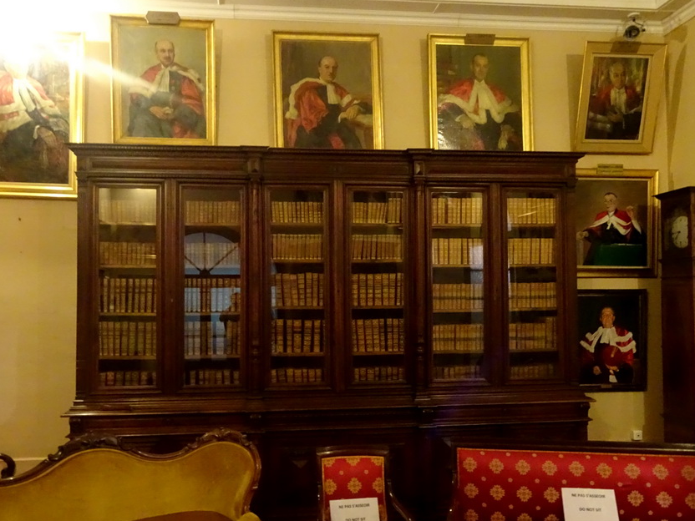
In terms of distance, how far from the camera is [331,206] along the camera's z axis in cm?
380

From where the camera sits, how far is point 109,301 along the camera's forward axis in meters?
3.52

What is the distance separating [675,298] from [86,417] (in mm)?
4385

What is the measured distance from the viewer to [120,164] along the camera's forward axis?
352cm

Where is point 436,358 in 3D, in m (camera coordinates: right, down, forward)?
(0.64, 0.72, 3.89)

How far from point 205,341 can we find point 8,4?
9.75ft

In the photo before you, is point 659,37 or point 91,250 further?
point 659,37

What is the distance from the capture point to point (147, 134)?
4.04 m

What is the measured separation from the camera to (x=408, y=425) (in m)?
3.67

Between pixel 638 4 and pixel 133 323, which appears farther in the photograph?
pixel 638 4

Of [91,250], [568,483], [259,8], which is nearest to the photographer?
[568,483]

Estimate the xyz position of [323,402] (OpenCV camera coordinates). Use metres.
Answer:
(-0.17, 0.98, 3.61)

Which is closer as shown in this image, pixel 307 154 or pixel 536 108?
pixel 307 154

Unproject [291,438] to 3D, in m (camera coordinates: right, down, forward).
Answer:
(-0.38, 1.21, 3.55)

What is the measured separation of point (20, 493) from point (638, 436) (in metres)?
4.53

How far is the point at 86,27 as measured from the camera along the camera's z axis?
409cm

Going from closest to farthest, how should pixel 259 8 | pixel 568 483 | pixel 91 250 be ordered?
pixel 568 483, pixel 91 250, pixel 259 8

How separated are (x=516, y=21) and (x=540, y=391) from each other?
3.04 meters

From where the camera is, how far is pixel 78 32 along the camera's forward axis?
13.2ft

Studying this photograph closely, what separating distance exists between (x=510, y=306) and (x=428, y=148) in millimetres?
1404

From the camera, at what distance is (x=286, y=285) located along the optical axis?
3.77 metres

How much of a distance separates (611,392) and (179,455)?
3613 mm

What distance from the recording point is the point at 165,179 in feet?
11.8
